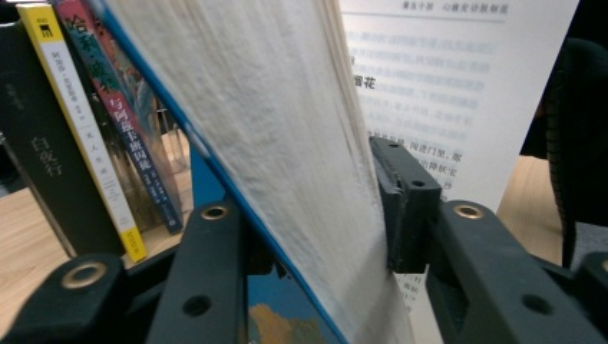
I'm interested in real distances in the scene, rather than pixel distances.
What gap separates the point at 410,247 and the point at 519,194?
38.7 cm

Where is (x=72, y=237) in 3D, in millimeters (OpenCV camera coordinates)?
(-205, 59, 274)

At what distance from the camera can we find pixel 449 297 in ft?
0.229

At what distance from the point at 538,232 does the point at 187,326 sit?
0.389m

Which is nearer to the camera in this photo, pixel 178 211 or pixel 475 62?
pixel 475 62

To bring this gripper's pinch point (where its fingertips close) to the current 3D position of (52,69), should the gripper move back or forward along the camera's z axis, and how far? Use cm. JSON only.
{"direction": "forward", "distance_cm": 9.4}

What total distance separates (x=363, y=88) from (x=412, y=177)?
0.294 ft

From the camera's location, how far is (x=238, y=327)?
0.046 m

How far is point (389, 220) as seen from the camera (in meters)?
0.085

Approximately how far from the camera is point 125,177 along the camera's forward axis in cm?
29.5

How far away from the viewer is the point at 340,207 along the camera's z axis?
7.5 centimetres

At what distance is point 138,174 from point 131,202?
0.030m

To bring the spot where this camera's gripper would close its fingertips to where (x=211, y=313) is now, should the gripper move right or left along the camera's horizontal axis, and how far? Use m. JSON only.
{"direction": "left", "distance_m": 0.025}

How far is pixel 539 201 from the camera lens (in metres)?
0.372

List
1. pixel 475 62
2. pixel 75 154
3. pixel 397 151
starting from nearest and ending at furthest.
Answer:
pixel 397 151
pixel 475 62
pixel 75 154

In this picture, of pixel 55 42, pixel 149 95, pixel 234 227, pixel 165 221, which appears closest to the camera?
pixel 234 227

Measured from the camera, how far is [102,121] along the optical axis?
0.257 m

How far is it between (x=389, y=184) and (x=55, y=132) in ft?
0.852

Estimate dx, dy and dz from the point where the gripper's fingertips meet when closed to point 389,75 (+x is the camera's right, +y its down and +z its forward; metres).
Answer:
(0.032, -0.054, 0.040)

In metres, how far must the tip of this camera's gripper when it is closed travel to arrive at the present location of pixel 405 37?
0.084

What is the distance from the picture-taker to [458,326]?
6.4 cm

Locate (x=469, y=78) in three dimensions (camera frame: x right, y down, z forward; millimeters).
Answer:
(73, -41, 136)

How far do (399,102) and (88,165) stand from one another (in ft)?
0.803

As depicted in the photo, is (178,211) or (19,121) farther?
(178,211)

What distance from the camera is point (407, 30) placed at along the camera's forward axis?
0.142m

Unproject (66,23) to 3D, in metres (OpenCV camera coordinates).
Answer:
(-0.168, -0.105, 0.219)

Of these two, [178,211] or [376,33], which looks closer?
[376,33]
